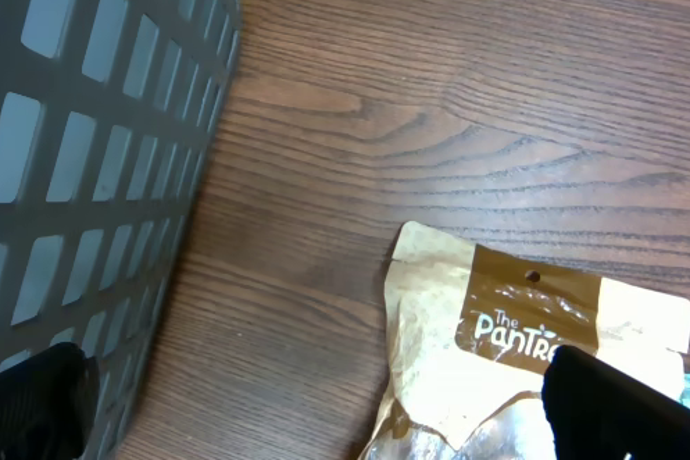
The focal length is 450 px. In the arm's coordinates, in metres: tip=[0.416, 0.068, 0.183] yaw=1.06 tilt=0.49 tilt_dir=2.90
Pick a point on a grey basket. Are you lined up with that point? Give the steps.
Grey basket: pixel (14, 142)
Spot straight below the gripper: (346, 271)
Gap right in the picture ≈ -0.072 m
Gap up in the picture ≈ 0.050 m
Picture right, in the arm's axes = (cos(yaw), sin(yaw)) = (cos(1.06), sin(1.06)) = (0.489, 0.872)
Picture up, in the arm's axes = (-sin(yaw), cos(yaw)) = (-0.872, 0.489)
Move = gap right · picture right + gap up · picture up = -0.072 · (0.489, 0.872) + 0.050 · (-0.872, 0.489) = (-0.079, -0.038) m
New position = tip + move = (0.416, 0.068) + (-0.079, -0.038) = (0.337, 0.030) m
Distance to move = √((-0.079)² + (-0.038)²) = 0.088 m
Lined up (within 0.02 m)? 0.088 ≥ 0.02, so no
